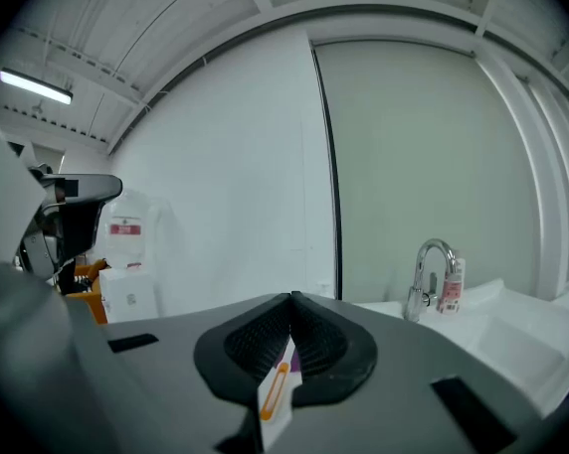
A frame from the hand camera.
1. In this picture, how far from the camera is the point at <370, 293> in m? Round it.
Approximately 0.56 m.
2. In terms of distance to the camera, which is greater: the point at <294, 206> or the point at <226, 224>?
The point at <226, 224>, by depth.
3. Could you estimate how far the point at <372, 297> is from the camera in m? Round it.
Estimated at 0.56 m.
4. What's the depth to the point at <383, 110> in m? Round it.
0.56 m.
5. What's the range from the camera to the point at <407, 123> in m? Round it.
Roughly 0.52 m.
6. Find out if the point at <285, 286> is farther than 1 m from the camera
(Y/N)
N
